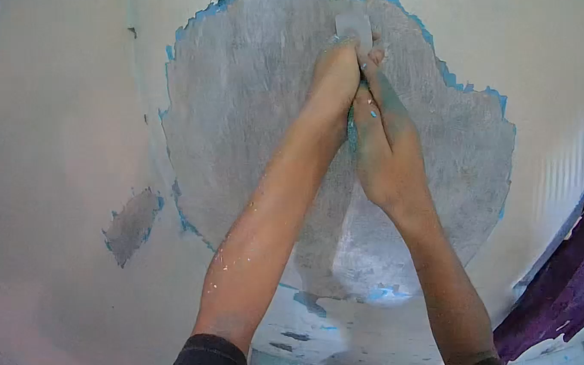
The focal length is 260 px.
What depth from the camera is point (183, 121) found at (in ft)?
1.427

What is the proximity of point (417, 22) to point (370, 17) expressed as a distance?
5.8cm

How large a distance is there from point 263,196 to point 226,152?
0.781 feet

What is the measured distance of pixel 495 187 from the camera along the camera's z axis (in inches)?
13.25

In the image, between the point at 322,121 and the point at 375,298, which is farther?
the point at 375,298

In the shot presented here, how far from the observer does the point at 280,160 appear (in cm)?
23.4

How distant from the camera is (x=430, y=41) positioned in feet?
0.828

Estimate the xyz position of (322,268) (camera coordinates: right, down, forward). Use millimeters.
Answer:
(65, 196, 575)

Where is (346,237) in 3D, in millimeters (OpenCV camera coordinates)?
(105, 107, 496)

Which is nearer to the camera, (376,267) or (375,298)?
(376,267)

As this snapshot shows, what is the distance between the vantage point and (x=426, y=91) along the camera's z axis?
292 mm

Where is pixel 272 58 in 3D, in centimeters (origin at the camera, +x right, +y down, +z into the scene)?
(-2.9, -16.5, 32.7)

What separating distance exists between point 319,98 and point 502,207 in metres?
0.384

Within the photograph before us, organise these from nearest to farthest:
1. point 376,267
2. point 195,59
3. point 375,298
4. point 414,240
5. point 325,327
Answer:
1. point 414,240
2. point 195,59
3. point 376,267
4. point 375,298
5. point 325,327

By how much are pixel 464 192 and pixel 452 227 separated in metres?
0.082

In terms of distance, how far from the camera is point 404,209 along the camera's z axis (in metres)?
0.205

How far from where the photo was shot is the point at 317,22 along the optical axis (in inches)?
11.06

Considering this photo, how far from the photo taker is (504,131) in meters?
0.282

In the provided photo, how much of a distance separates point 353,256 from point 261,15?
46.9 cm

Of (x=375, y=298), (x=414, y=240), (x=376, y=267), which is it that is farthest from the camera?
(x=375, y=298)

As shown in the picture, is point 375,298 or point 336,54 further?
point 375,298

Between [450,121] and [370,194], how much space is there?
198mm

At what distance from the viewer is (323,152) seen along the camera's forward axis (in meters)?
0.240
